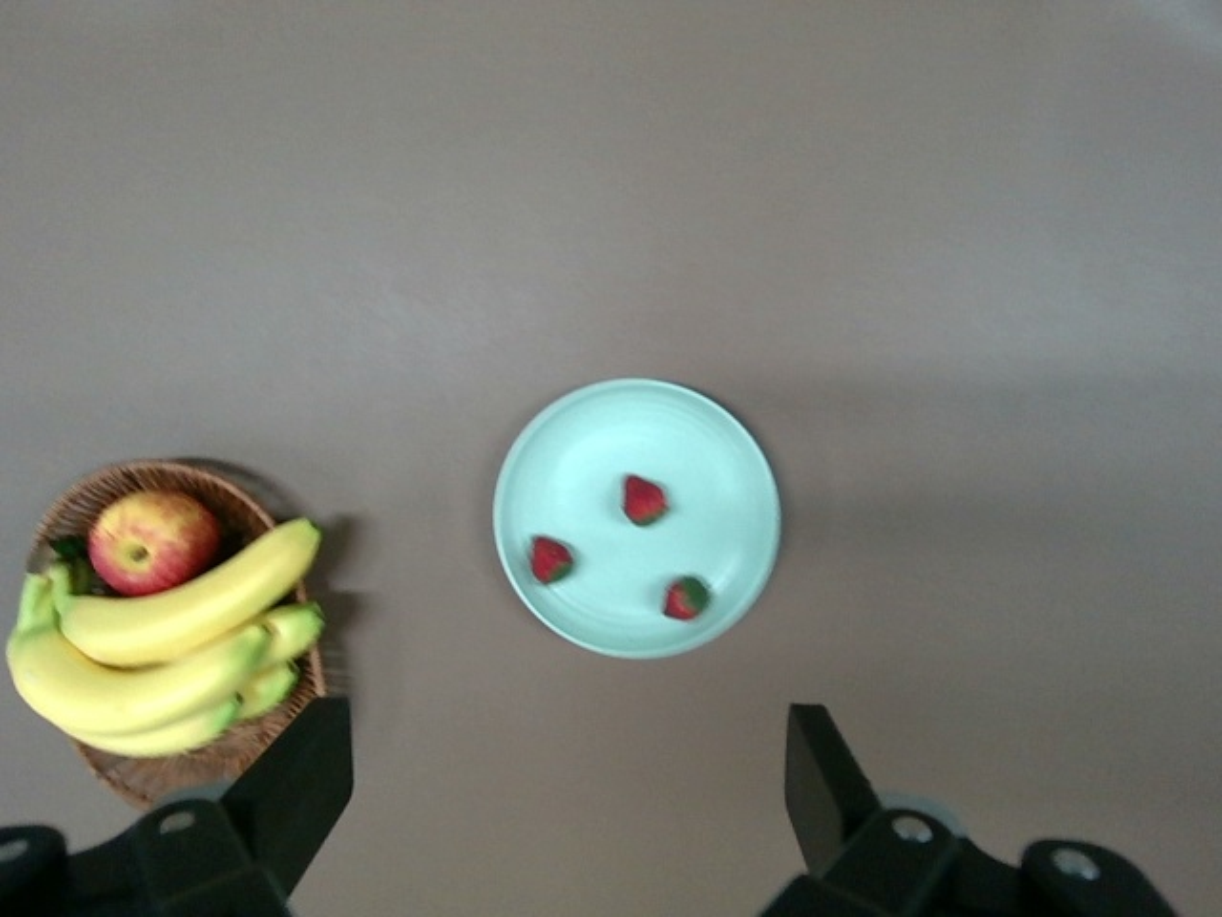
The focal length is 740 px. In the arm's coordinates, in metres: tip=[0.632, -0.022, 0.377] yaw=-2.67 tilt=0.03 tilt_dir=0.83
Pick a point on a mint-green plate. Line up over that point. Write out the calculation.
Mint-green plate: at (617, 428)
Spot straight below the gripper: (620, 500)
Offset right in the picture ≈ 0.000 m
Offset up in the picture ≈ 0.052 m
Picture right, in the arm's axes = (cos(yaw), sin(yaw)) = (cos(-2.67), sin(-2.67)) = (-0.891, -0.454)
Picture up, in the arm's axes = (-sin(yaw), cos(yaw)) = (0.454, -0.891)
Move = offset right × picture right + offset up × picture up = 0.000 × (-0.891, -0.454) + 0.052 × (0.454, -0.891) = (0.024, -0.046) m
Target = tip + move = (0.632, -0.022) + (0.024, -0.046) = (0.656, -0.068) m
Length of the move = √(0.024² + (-0.046)²) = 0.052 m
Lined up before the move (within 0.02 m)? 0.052 ≥ 0.02, so no
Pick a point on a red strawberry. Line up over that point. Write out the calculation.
Red strawberry: at (646, 507)
Spot straight below the gripper: (620, 500)
Offset right in the picture ≈ 0.018 m
Offset up in the picture ≈ -0.001 m
Picture right, in the arm's axes = (cos(yaw), sin(yaw)) = (cos(-2.67), sin(-2.67)) = (-0.891, -0.454)
Picture up, in the arm's axes = (-sin(yaw), cos(yaw)) = (0.454, -0.891)
Move = offset right × picture right + offset up × picture up = 0.018 × (-0.891, -0.454) + (-0.001) × (0.454, -0.891) = (-0.016, -0.007) m
Target = tip + move = (0.632, -0.022) + (-0.016, -0.007) = (0.616, -0.029) m
Length of the move = √((-0.016)² + (-0.007)²) = 0.017 m
Lined up before the move (within 0.02 m)? 0.017 < 0.02, so yes
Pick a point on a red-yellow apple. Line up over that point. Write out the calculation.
Red-yellow apple: at (155, 539)
Spot straight below the gripper: (620, 500)
Offset right in the picture ≈ -0.305 m
Offset up in the picture ≈ -0.013 m
Picture right, in the arm's axes = (cos(yaw), sin(yaw)) = (cos(-2.67), sin(-2.67)) = (-0.891, -0.454)
Picture up, in the arm's axes = (-sin(yaw), cos(yaw)) = (0.454, -0.891)
Move = offset right × picture right + offset up × picture up = -0.305 × (-0.891, -0.454) + (-0.013) × (0.454, -0.891) = (0.266, 0.150) m
Target = tip + move = (0.632, -0.022) + (0.266, 0.150) = (0.898, 0.128) m
Length of the move = √(0.266² + 0.150²) = 0.305 m
Lined up before the move (within 0.02 m)? 0.305 ≥ 0.02, so no
